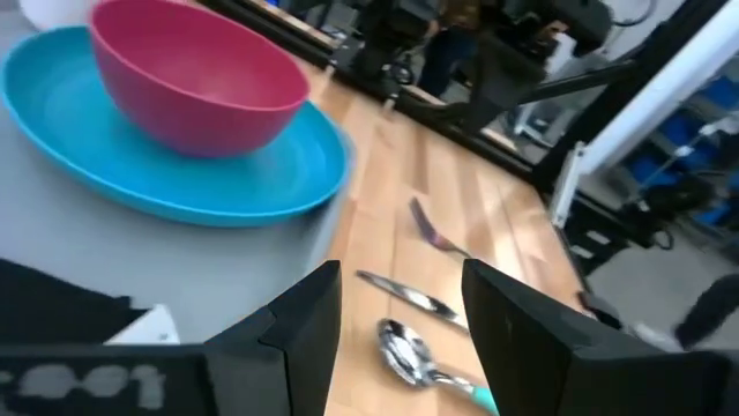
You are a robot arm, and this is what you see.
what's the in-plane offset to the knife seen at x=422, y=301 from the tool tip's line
0.031 meters to the right, 0.123 meters down
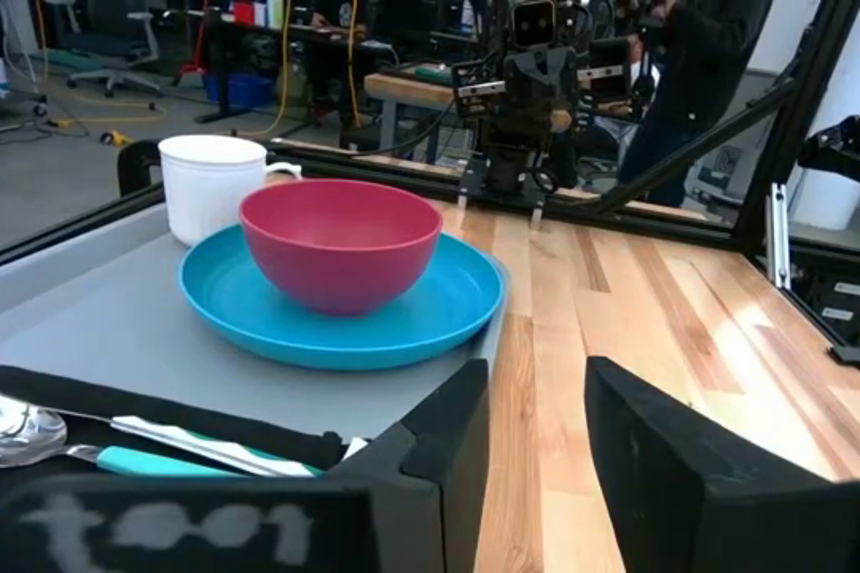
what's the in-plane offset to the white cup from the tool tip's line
0.247 meters to the left, 0.009 meters up
